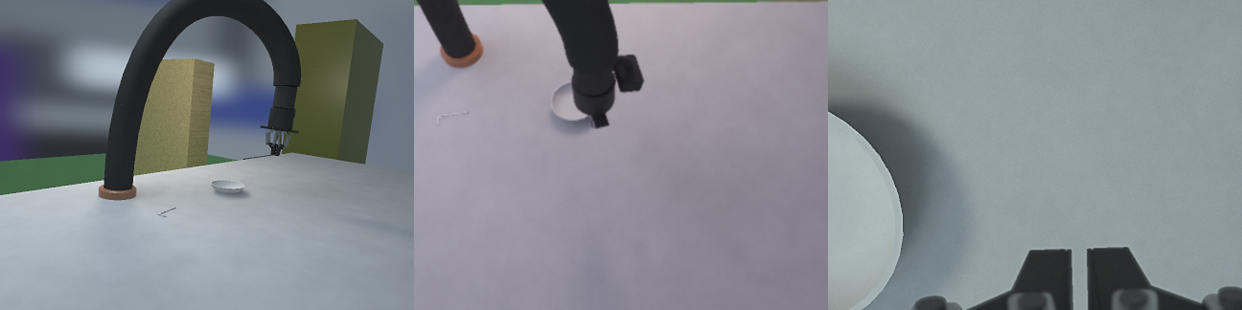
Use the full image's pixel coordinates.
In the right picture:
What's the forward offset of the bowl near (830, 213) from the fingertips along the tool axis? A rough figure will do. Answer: 12 cm.
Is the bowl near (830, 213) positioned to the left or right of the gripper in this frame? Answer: Left.
